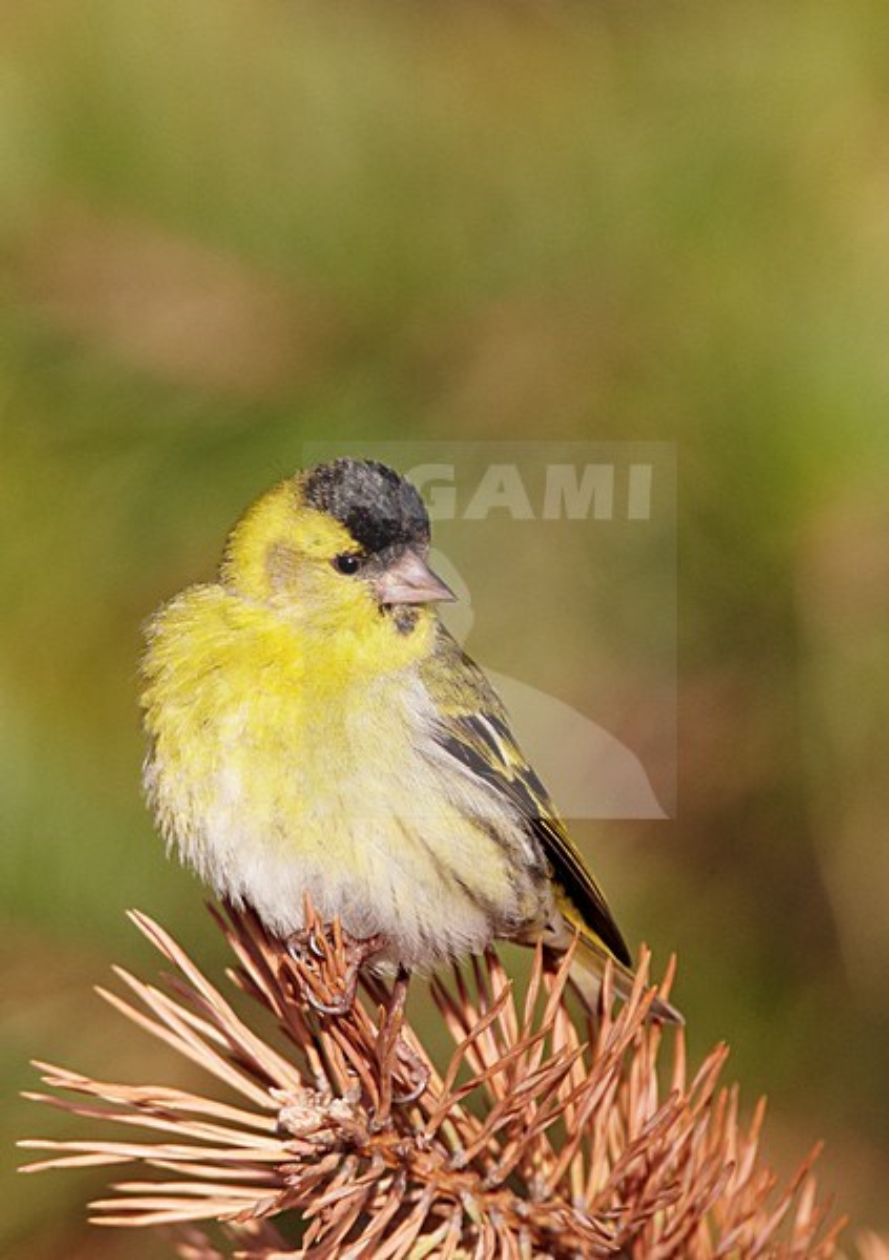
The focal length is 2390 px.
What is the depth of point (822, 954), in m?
0.402
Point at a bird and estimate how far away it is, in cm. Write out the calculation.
Location: (356, 744)
Opposite edges: (225, 547), (671, 1021)
Apparent span = sqrt((671 - 225)^2 + (1021 - 547)^2) = 651 px
Physical span: about 11.0 cm
Distance = focal length * physical span / apparent span = 2390 * 11.0 / 651 = 40.4 cm
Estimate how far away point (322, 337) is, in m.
0.391
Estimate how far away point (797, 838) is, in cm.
40.0
